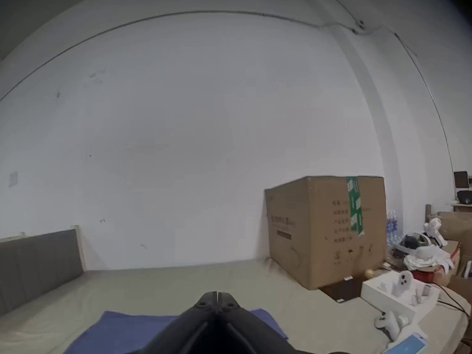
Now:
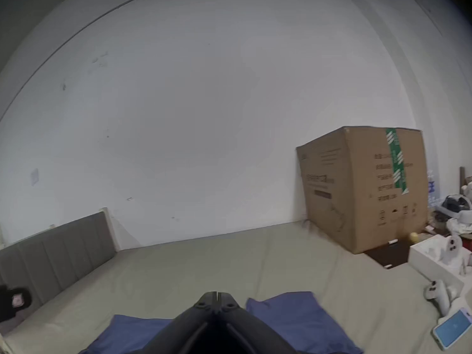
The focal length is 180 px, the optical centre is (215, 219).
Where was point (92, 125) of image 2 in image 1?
[78, 140]
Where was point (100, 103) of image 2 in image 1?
[89, 120]
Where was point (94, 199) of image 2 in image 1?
[68, 215]
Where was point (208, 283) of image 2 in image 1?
[172, 309]
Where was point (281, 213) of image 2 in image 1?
[245, 250]
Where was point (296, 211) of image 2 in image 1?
[260, 249]
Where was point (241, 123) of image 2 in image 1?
[216, 163]
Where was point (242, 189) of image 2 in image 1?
[210, 224]
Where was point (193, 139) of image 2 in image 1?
[170, 172]
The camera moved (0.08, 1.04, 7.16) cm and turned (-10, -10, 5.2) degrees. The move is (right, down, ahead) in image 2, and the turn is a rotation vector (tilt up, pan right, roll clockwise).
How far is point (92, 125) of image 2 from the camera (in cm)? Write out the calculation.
Match in image 1: (78, 140)
Lens distortion: too large to triangulate
Depth: about 117.8 cm
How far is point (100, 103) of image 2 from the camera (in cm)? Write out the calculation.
Match in image 1: (89, 120)
Lens distortion: too large to triangulate
Depth: about 113.0 cm
